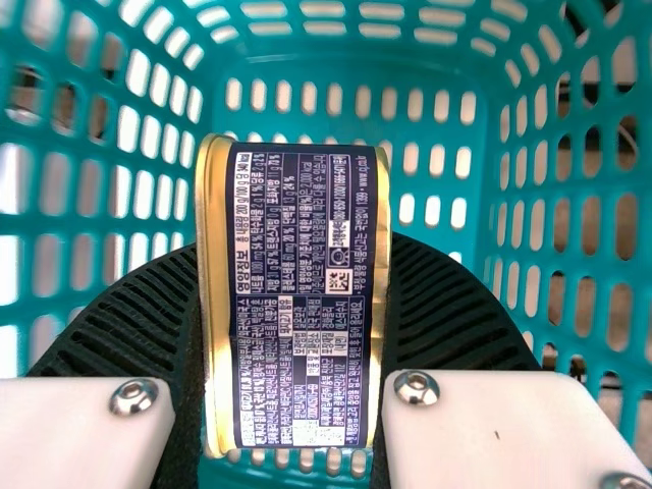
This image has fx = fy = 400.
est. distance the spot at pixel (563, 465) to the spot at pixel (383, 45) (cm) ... 26.2
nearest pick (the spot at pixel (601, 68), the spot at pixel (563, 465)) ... spot at pixel (563, 465)
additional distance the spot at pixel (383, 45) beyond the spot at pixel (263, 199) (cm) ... 16.4
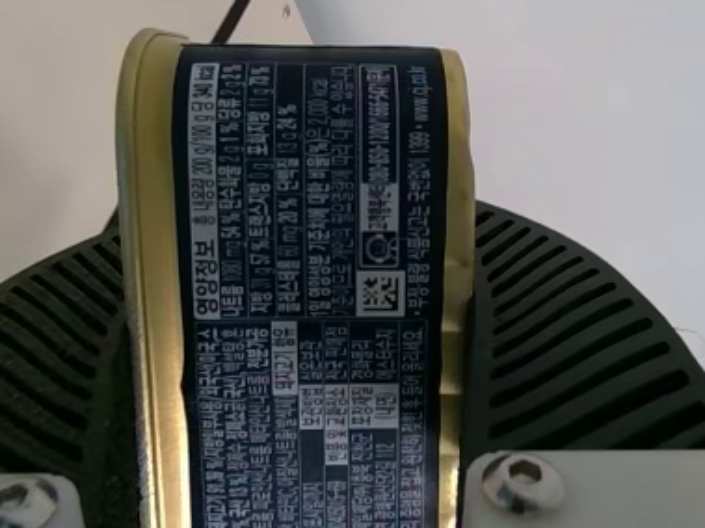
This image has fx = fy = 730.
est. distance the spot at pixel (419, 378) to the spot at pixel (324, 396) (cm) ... 1.4
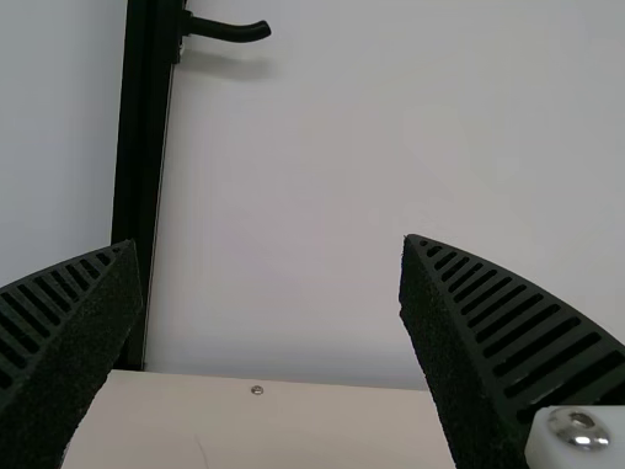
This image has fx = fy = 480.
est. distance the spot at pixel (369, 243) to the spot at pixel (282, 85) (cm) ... 21.1
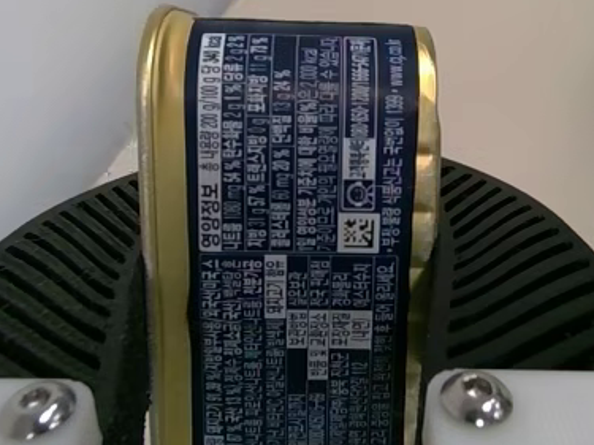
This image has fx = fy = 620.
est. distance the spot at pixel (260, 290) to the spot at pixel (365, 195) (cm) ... 2.3
